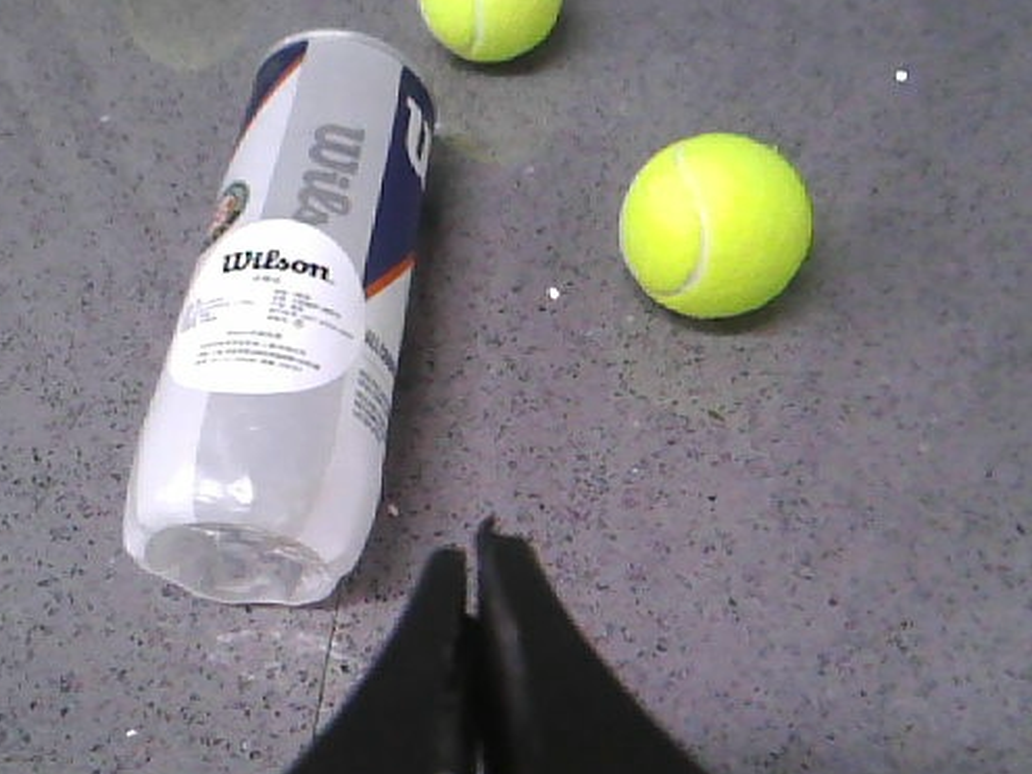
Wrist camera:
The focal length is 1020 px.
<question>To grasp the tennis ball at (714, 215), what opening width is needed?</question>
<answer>6.6 centimeters</answer>
